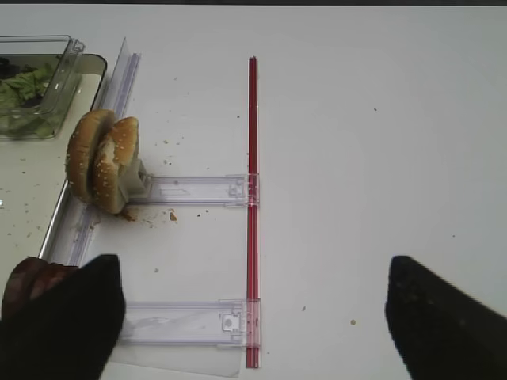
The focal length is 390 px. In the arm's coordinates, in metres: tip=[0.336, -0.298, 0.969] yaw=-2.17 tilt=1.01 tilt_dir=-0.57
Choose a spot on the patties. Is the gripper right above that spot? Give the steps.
Patties: at (32, 280)
Where the gripper would land: below the image
Offset right in the image ≈ -0.162 m
Offset up in the image ≈ 0.060 m
Image right, in the arm's axes = (cos(yaw), sin(yaw)) = (cos(-2.17), sin(-2.17)) = (-0.564, -0.826)
Image up, in the arm's axes = (-sin(yaw), cos(yaw)) = (0.826, -0.564)
Move = offset right · image right + offset up · image up = -0.162 · (-0.564, -0.826) + 0.060 · (0.826, -0.564) = (0.141, 0.100) m
Goal = tip + move = (0.336, -0.298) + (0.141, 0.100) = (0.477, -0.198) m
Length of the move = √(0.141² + 0.100²) = 0.173 m
Lined up (within 0.02 m)? 0.173 ≥ 0.02, so no
